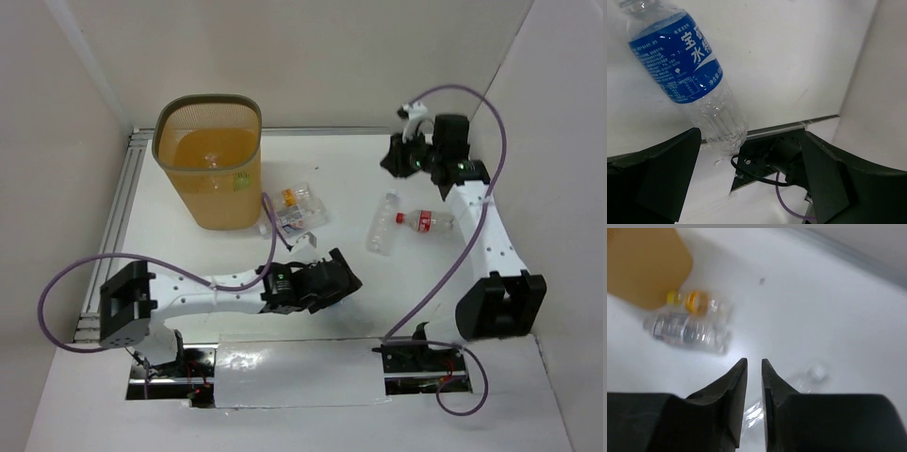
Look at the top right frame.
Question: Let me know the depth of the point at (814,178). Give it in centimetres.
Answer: 11.5 cm

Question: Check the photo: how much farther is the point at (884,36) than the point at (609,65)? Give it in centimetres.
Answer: 31.7 cm

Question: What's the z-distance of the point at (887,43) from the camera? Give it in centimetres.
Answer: 48.8 cm

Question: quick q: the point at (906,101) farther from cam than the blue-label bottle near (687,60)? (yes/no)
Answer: yes

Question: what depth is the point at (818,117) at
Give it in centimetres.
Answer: 50.0 cm

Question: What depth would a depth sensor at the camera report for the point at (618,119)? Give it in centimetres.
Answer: 19.6 cm

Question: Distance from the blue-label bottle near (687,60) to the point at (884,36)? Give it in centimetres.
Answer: 54.9 cm

